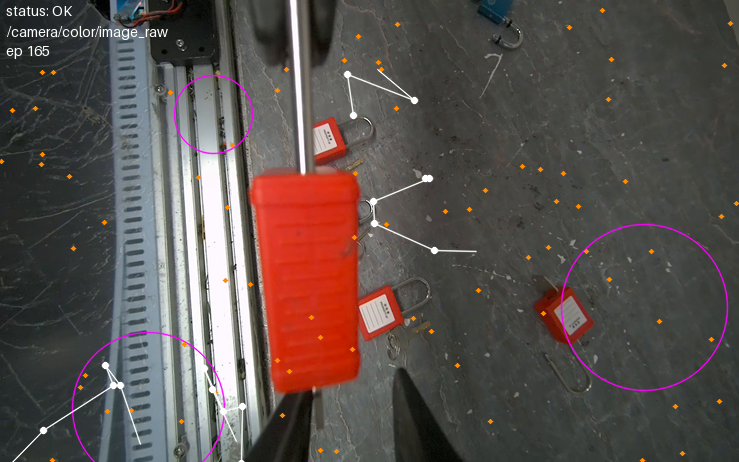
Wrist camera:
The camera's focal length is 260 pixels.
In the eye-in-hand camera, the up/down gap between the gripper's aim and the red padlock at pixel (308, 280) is 54 millimetres up.
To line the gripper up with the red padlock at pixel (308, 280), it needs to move 9 millimetres left.
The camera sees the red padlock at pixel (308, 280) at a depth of 55 millimetres.
